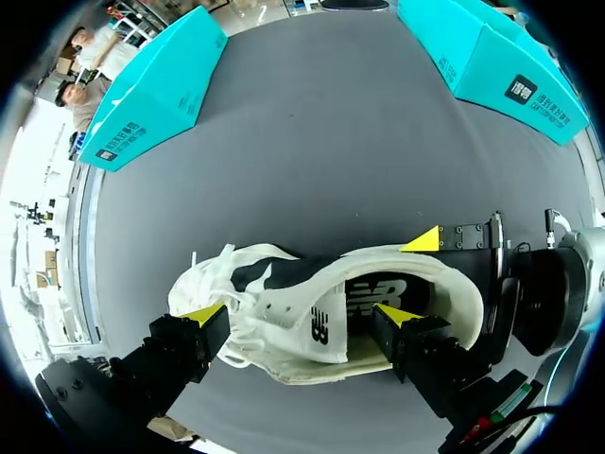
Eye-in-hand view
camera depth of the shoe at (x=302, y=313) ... 10 cm
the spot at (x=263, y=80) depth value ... 24 cm
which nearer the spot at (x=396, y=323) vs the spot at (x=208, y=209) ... the spot at (x=396, y=323)
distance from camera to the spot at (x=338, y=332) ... 10 cm
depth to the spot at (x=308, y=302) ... 10 cm
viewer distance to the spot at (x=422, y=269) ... 10 cm
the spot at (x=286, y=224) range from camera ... 21 cm
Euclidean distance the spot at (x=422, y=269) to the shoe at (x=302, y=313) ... 8 cm
